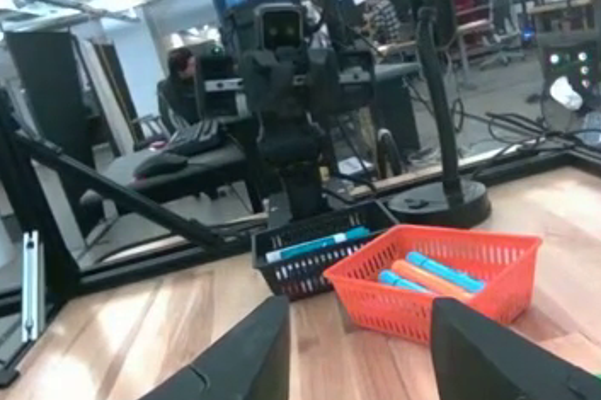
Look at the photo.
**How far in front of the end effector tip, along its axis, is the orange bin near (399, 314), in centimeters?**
29.0 cm.

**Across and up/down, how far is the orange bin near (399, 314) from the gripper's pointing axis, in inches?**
Right 2.4 in and down 6.6 in.

